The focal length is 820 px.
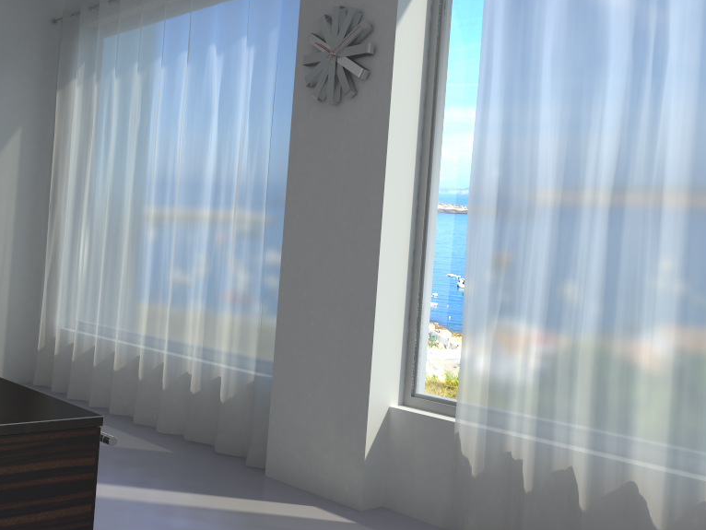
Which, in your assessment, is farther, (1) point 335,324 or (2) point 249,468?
(2) point 249,468

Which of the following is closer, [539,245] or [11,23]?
[539,245]

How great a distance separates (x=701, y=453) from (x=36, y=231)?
5718 mm

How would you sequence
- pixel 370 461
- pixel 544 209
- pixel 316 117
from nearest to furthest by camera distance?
pixel 544 209 → pixel 370 461 → pixel 316 117

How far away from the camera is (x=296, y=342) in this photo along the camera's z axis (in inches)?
173

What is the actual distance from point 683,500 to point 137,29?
4.87 m

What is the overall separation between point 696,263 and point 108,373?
173 inches

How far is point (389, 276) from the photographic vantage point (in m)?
4.04

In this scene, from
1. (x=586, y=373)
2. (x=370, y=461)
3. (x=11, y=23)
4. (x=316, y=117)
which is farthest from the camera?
(x=11, y=23)

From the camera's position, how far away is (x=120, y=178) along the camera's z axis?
6004 mm

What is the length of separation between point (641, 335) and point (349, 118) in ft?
6.08

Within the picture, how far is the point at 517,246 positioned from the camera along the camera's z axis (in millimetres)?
3520

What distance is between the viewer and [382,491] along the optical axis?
4.09 meters

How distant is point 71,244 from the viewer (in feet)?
21.3

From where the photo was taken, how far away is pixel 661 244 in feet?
10.1

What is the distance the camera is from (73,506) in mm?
1613

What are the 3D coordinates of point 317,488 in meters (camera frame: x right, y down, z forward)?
(-0.18, 1.15, 4.21)

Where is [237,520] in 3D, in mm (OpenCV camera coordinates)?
(-524, 1157, 3721)

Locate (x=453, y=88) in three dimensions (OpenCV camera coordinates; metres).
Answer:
(0.50, -0.88, 4.07)

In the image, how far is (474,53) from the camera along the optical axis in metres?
3.99

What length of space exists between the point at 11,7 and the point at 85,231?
6.74 feet

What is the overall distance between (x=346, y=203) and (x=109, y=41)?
3097mm

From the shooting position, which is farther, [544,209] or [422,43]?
[422,43]
